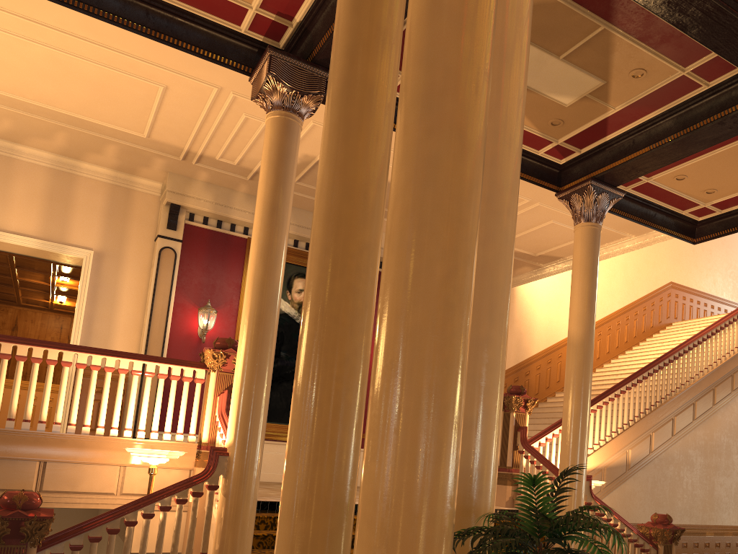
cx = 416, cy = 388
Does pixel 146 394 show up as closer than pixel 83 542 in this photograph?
Yes

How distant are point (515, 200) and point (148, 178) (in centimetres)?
874

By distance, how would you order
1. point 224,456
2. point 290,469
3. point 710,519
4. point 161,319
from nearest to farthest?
point 290,469, point 224,456, point 161,319, point 710,519

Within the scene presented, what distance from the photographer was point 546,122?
7.49 metres

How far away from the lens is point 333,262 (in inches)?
115

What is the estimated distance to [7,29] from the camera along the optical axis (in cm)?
670

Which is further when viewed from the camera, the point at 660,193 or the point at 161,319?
the point at 161,319

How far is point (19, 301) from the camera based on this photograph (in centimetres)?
1342

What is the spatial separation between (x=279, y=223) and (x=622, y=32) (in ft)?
12.0

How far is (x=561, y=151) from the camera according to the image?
8.12m

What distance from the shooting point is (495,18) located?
95.6 inches

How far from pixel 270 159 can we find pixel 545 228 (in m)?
6.18

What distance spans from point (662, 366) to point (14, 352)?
13476mm

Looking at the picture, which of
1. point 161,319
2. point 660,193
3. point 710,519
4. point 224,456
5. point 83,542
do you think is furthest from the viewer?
point 83,542

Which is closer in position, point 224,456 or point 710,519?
point 224,456

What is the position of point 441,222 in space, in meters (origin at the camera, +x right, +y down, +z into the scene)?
(0.07, -0.58, 2.20)

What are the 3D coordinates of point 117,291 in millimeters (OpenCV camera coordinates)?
(-4845, -1562, 10032)

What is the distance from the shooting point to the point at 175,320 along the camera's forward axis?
10235 millimetres

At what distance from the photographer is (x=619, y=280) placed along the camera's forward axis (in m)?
16.1

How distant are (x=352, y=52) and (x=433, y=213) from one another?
1.37 metres

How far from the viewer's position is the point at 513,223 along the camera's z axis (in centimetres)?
346

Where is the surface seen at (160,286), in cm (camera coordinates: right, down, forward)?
(-416, -163, 1004)

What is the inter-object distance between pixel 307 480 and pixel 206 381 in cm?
474
